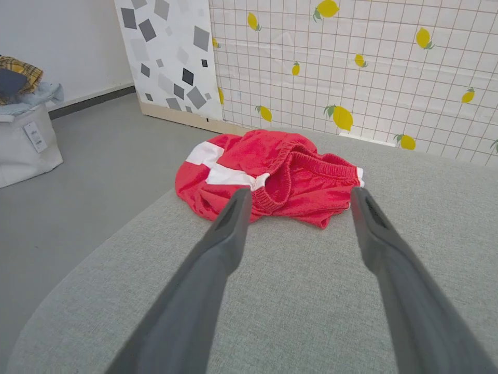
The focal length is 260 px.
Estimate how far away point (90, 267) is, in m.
0.256
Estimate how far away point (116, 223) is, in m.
0.820
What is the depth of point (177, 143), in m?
1.224
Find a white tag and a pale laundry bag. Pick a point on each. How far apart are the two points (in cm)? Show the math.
White tag: pixel (36, 136), depth ~ 93.0 cm
Pale laundry bag: pixel (6, 159), depth ~ 88.7 cm
Gap across the image ~ 11.7 cm
Depth gap = 93.0 - 88.7 = 4.3 cm
Distance = sqrt(gap across the image**2 + depth gap**2) = sqrt(11.7**2 + 4.3**2) = 12.5 cm
